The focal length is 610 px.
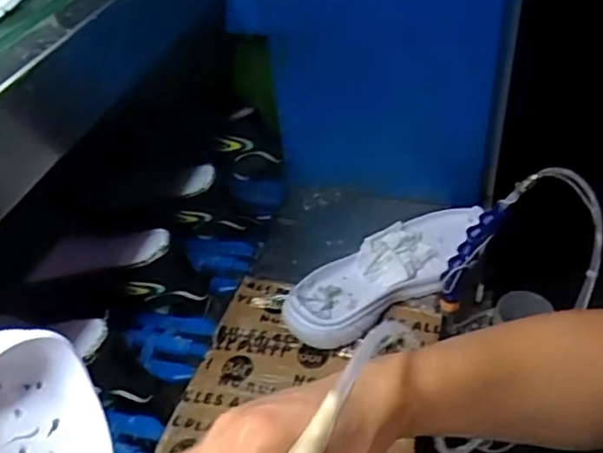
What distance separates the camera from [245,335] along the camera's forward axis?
715mm

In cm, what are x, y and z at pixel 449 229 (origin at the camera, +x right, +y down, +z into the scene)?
(19.2, 0.4, 78.3)

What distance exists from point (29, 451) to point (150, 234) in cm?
45.6

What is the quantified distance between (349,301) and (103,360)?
28.4cm

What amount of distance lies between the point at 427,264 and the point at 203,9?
41.9 cm

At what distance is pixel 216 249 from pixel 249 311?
0.538 feet

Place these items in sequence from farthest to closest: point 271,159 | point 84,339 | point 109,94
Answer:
1. point 271,159
2. point 109,94
3. point 84,339

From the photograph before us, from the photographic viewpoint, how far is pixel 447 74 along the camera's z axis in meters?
0.92

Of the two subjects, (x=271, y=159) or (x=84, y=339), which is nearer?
(x=84, y=339)

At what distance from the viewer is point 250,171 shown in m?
0.99

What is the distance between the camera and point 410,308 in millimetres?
725

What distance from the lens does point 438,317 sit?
717 millimetres

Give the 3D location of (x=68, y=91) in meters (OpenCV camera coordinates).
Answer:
(-0.322, -0.187, 0.847)

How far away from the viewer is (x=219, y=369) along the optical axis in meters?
0.69

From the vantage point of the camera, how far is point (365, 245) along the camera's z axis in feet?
2.45

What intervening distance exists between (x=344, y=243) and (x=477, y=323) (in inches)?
7.79

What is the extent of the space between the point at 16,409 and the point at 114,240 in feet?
1.62

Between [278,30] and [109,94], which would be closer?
[278,30]

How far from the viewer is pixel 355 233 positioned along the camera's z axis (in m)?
0.84

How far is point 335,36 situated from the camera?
80.0 cm

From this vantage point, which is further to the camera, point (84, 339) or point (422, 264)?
point (422, 264)

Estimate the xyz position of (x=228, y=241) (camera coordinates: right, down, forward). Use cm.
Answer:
(-10.5, 2.2, 88.8)

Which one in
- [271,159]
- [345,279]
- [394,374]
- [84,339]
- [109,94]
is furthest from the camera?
[271,159]
